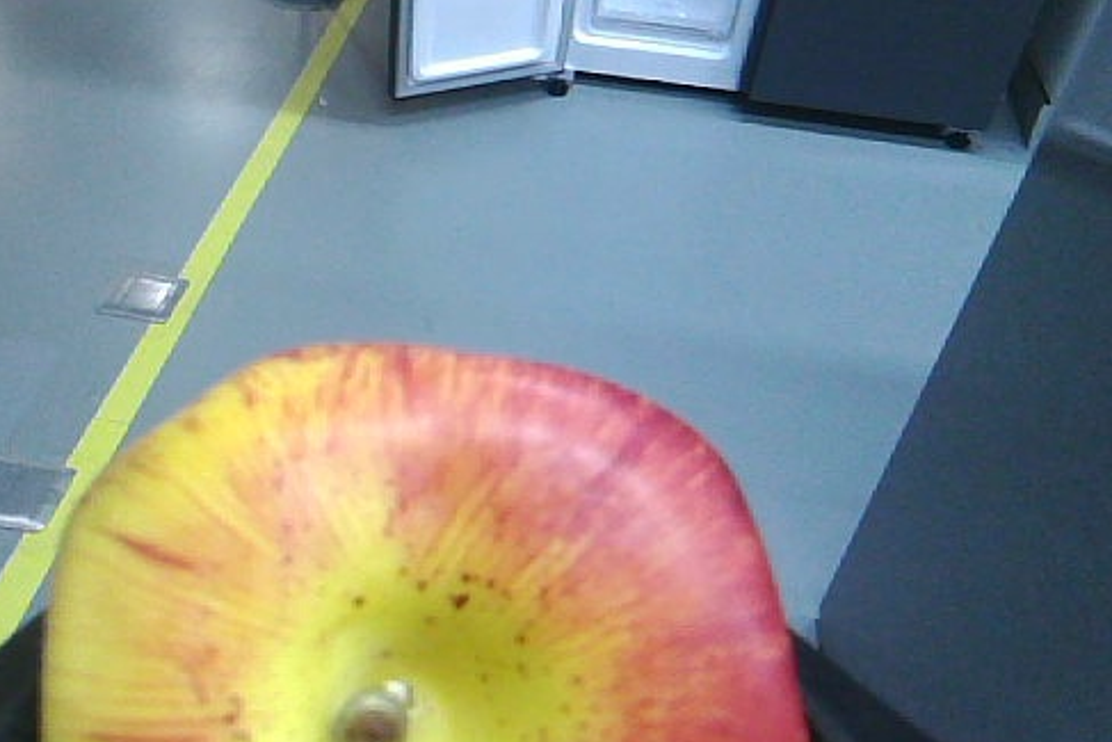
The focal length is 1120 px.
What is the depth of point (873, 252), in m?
1.999
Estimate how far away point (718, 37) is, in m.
2.378
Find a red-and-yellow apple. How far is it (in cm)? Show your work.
Location: (421, 665)
Edge pixels: (44, 664), (793, 664)
Size in pixels = 793 − 44 = 749 px
Actual size ≈ 6.1 cm
Distance = focal length × actual size ÷ size in pixels = 1120 × 6.1 ÷ 749 = 9.1 cm
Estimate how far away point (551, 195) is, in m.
2.103
